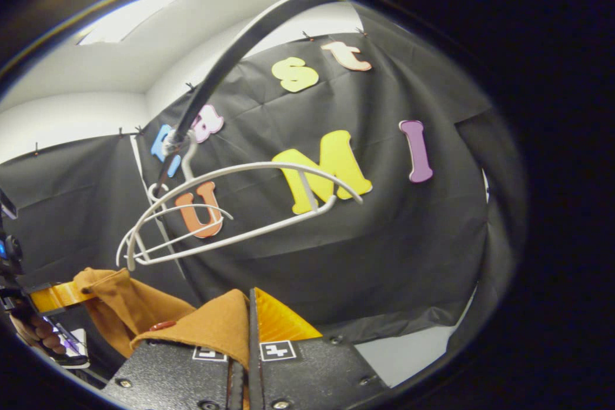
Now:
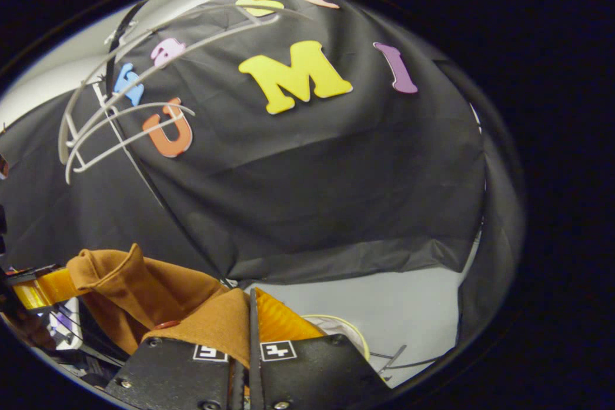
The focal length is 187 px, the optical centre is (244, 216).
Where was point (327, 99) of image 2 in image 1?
[347, 200]
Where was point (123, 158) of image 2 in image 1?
[154, 228]
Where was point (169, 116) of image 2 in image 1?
[202, 199]
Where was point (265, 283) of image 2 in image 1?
hidden
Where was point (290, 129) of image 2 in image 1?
[311, 229]
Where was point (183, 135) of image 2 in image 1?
[214, 220]
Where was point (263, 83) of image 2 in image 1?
[291, 182]
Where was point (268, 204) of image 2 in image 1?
[284, 290]
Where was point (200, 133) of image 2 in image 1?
[230, 222]
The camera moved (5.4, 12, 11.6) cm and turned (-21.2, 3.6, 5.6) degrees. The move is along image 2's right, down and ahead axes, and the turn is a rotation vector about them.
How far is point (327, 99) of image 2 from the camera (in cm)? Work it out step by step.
Same point in image 1: (347, 200)
Lens distortion: too large to triangulate
Estimated depth ≈ 48.0 cm
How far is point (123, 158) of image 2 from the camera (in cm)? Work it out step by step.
Same point in image 1: (154, 228)
Lens distortion: too large to triangulate
Estimated depth ≈ 71.5 cm
